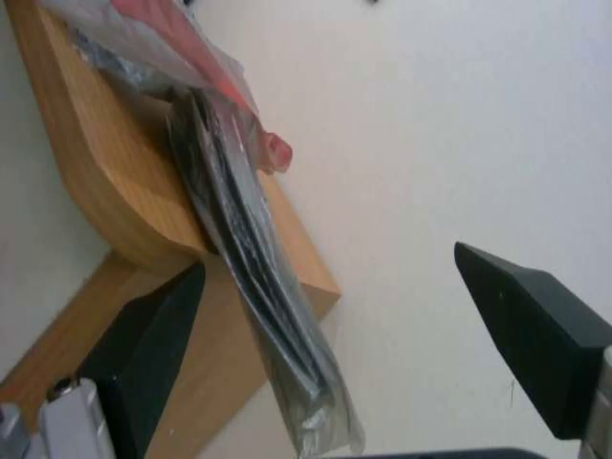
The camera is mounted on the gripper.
1. Is pixel column 454, row 185 nearer to the camera than pixel column 87, row 198, or the other way round? Reply in plain English.
Pixel column 87, row 198.
2. Distance of pixel column 476, row 65 from the lens (inches)? Reply in plain English.
15.6 inches from the camera.
3. Now determine: the bag @ column 255, row 268 or pixel column 430, row 426, which is farther from the camera? Reply in plain English.
It would be pixel column 430, row 426.
4. Camera-to-pixel column 23, row 107 range (inches)? Reply in plain English.
About 4.6 inches from the camera.
5. Answer this for the image: pixel column 272, row 349 closer to the camera than pixel column 370, row 347? Reply YES or NO.
YES
